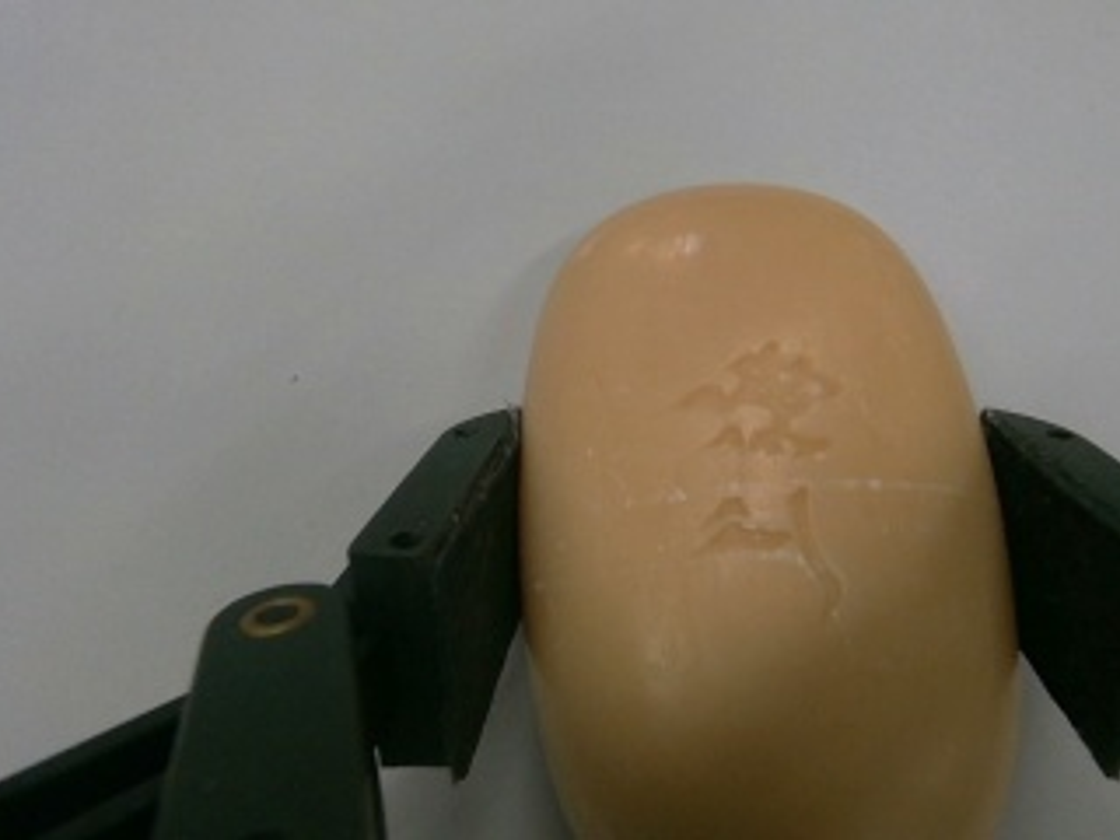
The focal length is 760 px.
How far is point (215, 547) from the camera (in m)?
0.106
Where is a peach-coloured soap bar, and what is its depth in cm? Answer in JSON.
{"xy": [768, 596], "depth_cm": 7.1}
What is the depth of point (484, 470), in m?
0.081
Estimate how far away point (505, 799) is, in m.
0.092
